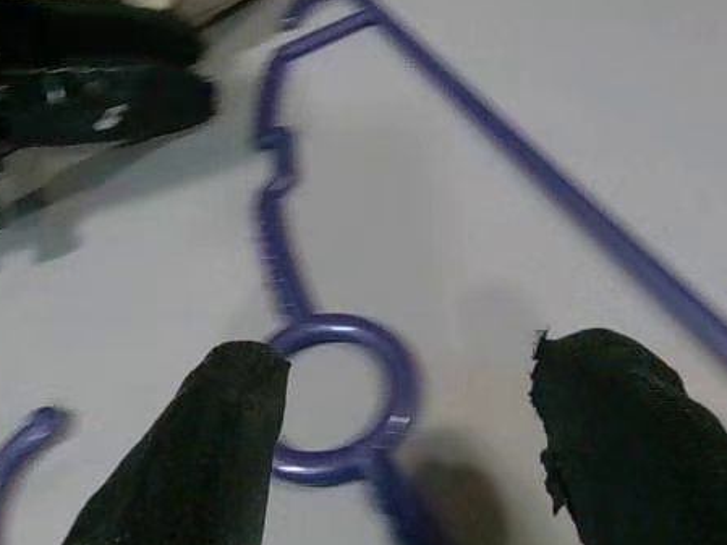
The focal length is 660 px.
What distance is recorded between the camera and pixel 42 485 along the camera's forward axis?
15.8 centimetres

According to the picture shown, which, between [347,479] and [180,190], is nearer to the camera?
[347,479]

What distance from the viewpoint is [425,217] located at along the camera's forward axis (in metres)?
0.188

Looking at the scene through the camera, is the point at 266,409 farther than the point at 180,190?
No

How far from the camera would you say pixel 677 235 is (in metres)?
0.167

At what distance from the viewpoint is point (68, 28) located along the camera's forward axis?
20.8cm

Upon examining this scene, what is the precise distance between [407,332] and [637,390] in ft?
0.286

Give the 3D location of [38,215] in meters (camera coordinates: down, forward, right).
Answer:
(-0.020, 0.227, -0.113)

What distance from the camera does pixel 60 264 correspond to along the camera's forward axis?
0.208 meters

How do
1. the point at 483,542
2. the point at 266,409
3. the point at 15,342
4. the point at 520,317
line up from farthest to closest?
the point at 15,342 > the point at 520,317 > the point at 483,542 > the point at 266,409

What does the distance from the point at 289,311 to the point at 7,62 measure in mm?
113

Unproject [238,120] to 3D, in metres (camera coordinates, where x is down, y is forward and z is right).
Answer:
(-0.055, 0.237, -0.045)

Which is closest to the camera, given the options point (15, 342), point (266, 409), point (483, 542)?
point (266, 409)

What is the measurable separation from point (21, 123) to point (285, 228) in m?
0.085

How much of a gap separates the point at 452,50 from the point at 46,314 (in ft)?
0.535

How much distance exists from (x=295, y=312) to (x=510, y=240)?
2.41 inches

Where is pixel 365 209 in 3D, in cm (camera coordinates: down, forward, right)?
(-1.9, 19.5, 0.0)

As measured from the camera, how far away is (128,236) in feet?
0.687

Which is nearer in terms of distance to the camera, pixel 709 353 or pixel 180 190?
pixel 709 353

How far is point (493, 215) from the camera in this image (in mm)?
183

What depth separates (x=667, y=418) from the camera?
74 millimetres

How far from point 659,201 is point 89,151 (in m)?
0.196

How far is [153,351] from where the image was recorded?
177 millimetres
